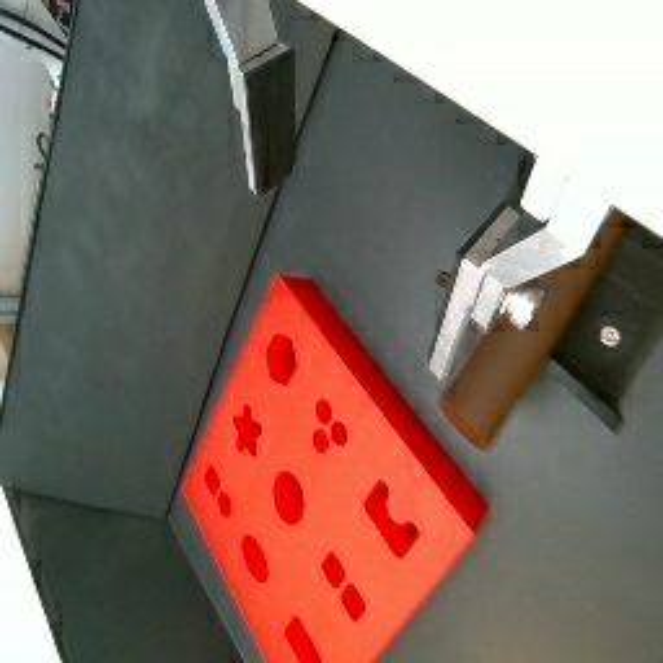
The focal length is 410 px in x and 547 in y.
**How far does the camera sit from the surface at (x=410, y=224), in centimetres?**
approx. 35.5 centimetres

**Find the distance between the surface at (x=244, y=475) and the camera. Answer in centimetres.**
approx. 40.3 centimetres

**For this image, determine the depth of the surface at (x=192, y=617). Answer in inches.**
approx. 19.3 inches

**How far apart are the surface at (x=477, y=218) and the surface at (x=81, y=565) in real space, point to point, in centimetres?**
approx. 52.5 centimetres

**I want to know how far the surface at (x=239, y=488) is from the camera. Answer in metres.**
approx. 0.408 metres

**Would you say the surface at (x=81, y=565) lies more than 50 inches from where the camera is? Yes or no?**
no

